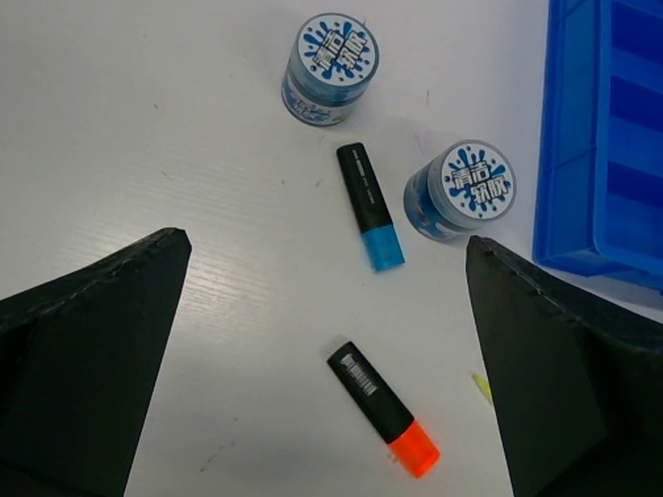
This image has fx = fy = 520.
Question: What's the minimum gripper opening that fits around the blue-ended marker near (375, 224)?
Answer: 26 millimetres.

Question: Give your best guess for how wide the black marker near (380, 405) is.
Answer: 25 millimetres.

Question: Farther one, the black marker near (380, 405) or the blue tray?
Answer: The blue tray.

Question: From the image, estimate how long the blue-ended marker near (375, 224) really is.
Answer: 103 millimetres.

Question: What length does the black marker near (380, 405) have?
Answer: 106 millimetres.

